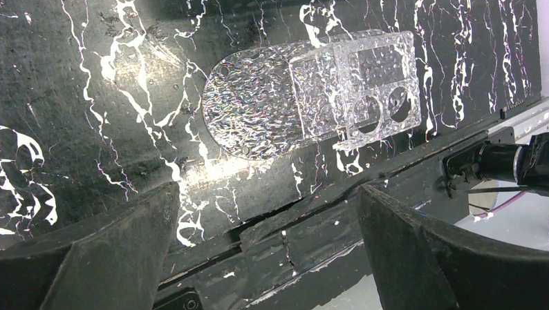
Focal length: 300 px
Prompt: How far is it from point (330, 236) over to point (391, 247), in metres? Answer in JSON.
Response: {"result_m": 0.288}

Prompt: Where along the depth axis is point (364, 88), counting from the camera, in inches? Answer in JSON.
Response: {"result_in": 11.0}

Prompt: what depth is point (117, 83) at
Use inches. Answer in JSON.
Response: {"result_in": 10.2}

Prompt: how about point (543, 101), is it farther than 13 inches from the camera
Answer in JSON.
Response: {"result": true}

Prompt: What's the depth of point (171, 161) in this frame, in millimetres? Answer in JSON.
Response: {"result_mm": 286}

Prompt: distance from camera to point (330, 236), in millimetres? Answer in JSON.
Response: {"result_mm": 385}

